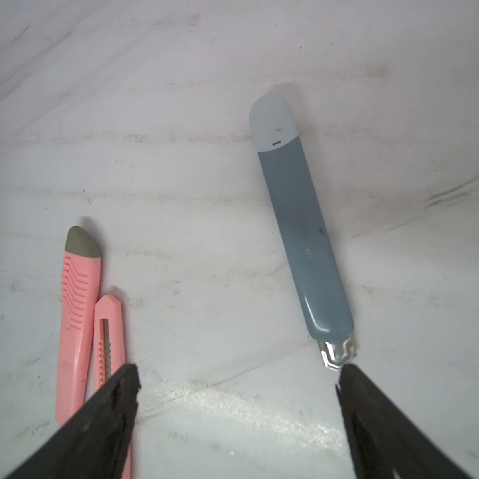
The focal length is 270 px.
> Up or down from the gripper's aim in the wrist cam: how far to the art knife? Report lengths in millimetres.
The up/down move of the end effector in its own frame that lines it up with the art knife is 13 millimeters up.
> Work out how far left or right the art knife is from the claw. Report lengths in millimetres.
The lateral shift required before the jaws line up with the art knife is 40 millimeters right.
